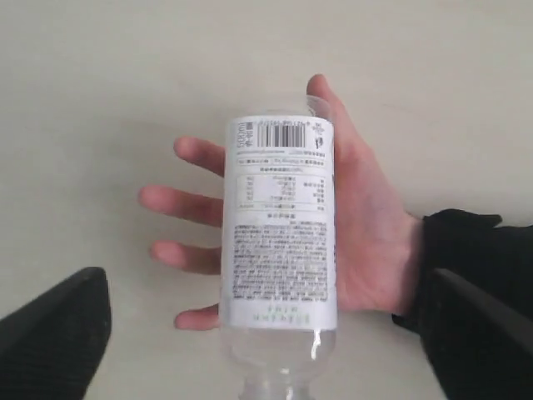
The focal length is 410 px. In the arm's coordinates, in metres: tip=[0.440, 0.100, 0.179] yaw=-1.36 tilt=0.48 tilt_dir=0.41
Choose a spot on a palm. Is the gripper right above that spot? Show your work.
Palm: pixel (371, 242)
Where the gripper would land: (272, 277)
Error right in the picture ≈ 0.049 m
Error up in the picture ≈ 0.012 m
Picture right, in the arm's axes = (cos(yaw), sin(yaw)) = (cos(-1.36), sin(-1.36)) = (0.209, -0.978)
Picture up, in the arm's axes = (-sin(yaw), cos(yaw)) = (0.978, 0.209)
Move = error right × picture right + error up × picture up = 0.049 × (0.209, -0.978) + 0.012 × (0.978, 0.209) = (0.022, -0.045) m
Goal = tip + move = (0.440, 0.100) + (0.022, -0.045) = (0.462, 0.055) m
Distance to move = √(0.022² + (-0.045)²) = 0.050 m
Lined up (within 0.02 m)? 0.050 ≥ 0.02, so no
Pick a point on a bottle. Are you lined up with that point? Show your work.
Bottle: pixel (281, 234)
Where the gripper would land: (272, 277)
Error right in the picture ≈ 0.004 m
Error up in the picture ≈ 0.017 m
Picture right, in the arm's axes = (cos(yaw), sin(yaw)) = (cos(-1.36), sin(-1.36)) = (0.209, -0.978)
Picture up, in the arm's axes = (-sin(yaw), cos(yaw)) = (0.978, 0.209)
Move = error right × picture right + error up × picture up = 0.004 × (0.209, -0.978) + 0.017 × (0.978, 0.209) = (0.017, 0.000) m
Goal = tip + move = (0.440, 0.100) + (0.017, 0.000) = (0.457, 0.100) m
Distance to move = √(0.017² + 0.000²) = 0.017 m
Lined up (within 0.02 m)? 0.017 < 0.02, so yes
